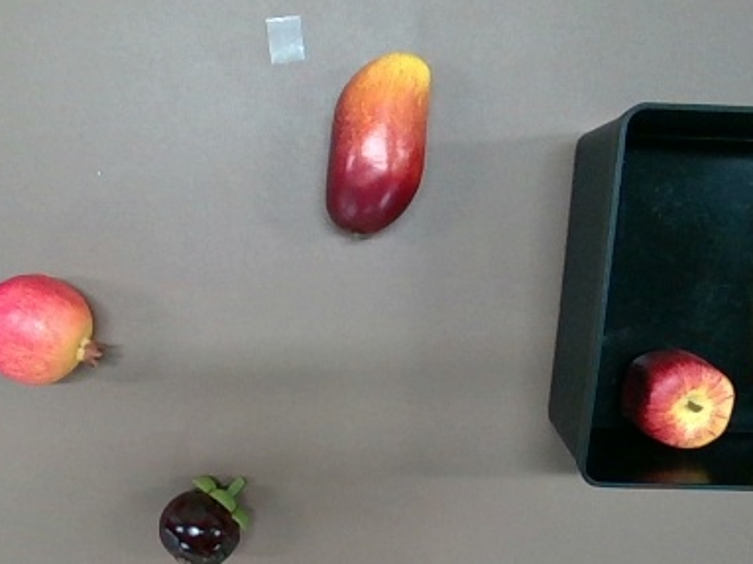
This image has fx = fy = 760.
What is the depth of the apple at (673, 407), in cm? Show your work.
True size ~ 6.8 cm
Edges: (659, 443), (695, 353)
Size in the image = sqrt((695 - 659)**2 + (443 - 353)**2) = 97 px
Distance from the camera = focal length * true size / size in the image = 760 * 6.8 / 97 = 53.3 cm
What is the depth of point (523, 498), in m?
0.61
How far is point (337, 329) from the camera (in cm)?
57.4
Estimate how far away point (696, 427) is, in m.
0.53
